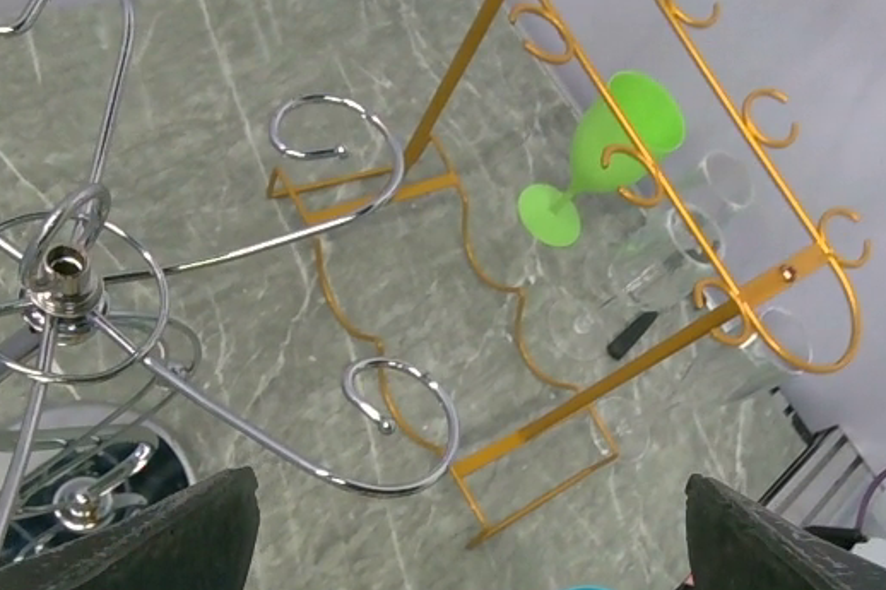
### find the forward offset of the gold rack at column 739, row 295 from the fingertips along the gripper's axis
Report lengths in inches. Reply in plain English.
The fingertips would draw level with the gold rack at column 739, row 295 after a forward move of 7.1 inches.

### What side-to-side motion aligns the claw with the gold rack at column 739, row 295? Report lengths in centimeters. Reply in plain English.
In the left-right direction, the gold rack at column 739, row 295 is displaced from the claw by 11.8 centimeters right.

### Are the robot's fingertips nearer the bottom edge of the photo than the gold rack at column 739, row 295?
Yes.

